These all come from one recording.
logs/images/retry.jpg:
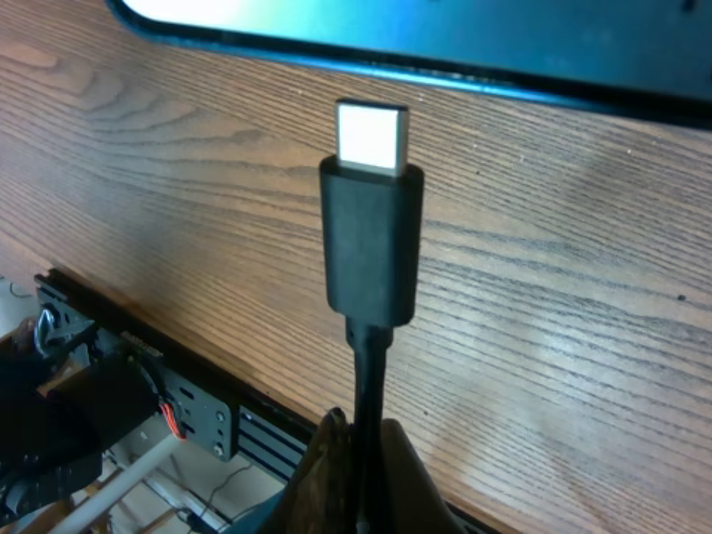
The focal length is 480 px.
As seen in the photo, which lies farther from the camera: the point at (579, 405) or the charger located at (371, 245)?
The point at (579, 405), by depth.

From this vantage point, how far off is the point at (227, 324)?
36.8cm.

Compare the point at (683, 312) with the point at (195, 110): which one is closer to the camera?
The closer one is the point at (683, 312).

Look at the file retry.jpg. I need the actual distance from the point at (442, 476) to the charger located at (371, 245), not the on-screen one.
That's roughly 28.5cm.

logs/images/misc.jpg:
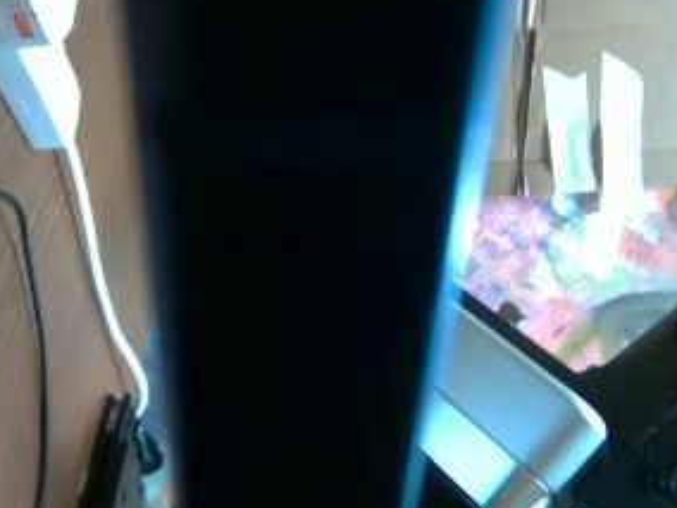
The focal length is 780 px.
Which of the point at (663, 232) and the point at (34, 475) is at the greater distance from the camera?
The farther one is the point at (663, 232).

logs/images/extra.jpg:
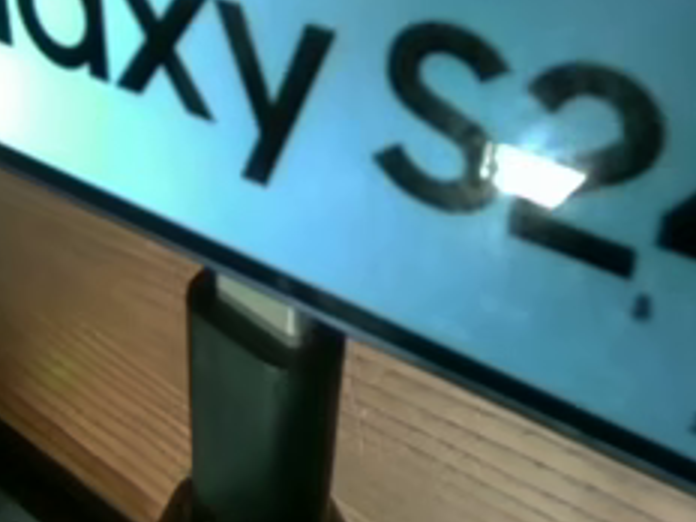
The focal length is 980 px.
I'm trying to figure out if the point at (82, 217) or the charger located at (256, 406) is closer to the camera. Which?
The charger located at (256, 406) is nearer the lens.

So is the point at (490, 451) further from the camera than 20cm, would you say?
Yes

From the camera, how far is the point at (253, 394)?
About 7.8cm from the camera.

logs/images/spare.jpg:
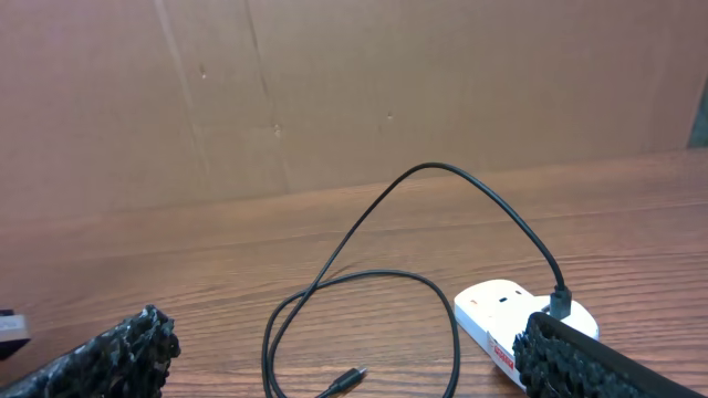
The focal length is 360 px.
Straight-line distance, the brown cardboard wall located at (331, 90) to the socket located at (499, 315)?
That's roughly 42.5cm.

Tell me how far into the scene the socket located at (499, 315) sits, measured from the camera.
29.2cm, roughly.

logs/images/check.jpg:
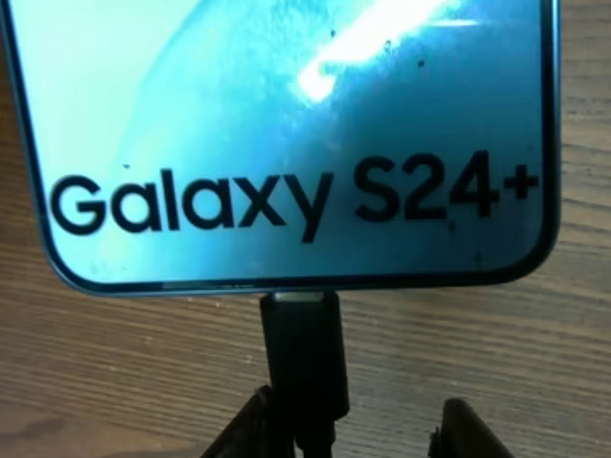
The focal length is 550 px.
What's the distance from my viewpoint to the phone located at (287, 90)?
Looks like 7.3cm.

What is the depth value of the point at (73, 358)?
The point at (73, 358) sits about 28.3cm away.

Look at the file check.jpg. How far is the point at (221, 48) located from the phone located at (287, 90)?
Looks like 1.0cm.

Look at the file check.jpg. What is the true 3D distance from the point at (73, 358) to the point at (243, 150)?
About 24.3cm apart.

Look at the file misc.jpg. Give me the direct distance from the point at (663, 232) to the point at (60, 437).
About 87.3cm.

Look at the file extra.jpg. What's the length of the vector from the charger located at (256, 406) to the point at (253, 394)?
About 0.1cm apart.

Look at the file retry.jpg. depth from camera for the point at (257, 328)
35.2cm or so.

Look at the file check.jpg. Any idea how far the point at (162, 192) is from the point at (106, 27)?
Looks like 2.3cm.

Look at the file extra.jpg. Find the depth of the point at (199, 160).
5.2cm, roughly.

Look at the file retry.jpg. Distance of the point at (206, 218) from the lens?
Maybe 33.3cm.

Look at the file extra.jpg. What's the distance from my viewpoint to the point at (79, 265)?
It's about 36.5cm away.

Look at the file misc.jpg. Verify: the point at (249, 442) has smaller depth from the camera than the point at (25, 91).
Yes

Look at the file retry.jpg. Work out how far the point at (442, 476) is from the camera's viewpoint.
Looks like 31.6cm.

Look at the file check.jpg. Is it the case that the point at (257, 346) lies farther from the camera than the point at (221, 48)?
Yes

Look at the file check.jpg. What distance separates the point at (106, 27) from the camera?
7.6cm from the camera.

